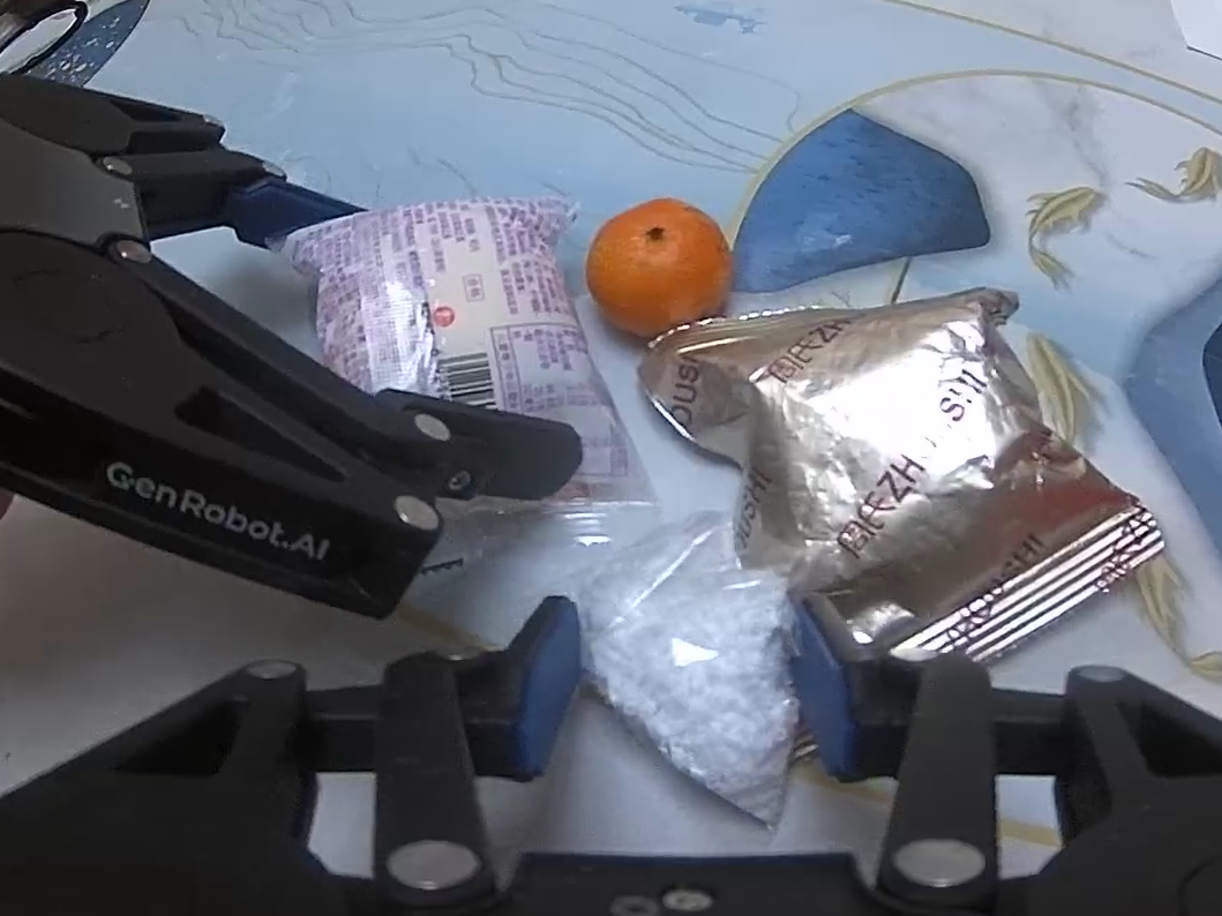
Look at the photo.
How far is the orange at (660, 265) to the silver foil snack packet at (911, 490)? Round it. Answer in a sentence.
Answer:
The vector from the orange at (660, 265) to the silver foil snack packet at (911, 490) has a length of 8 centimeters.
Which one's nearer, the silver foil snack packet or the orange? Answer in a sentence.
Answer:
In the comparison between the silver foil snack packet and the orange, the closer to the camera is the silver foil snack packet.
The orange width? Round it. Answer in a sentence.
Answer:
Width-wise, the orange comes in at 4 centimeters.
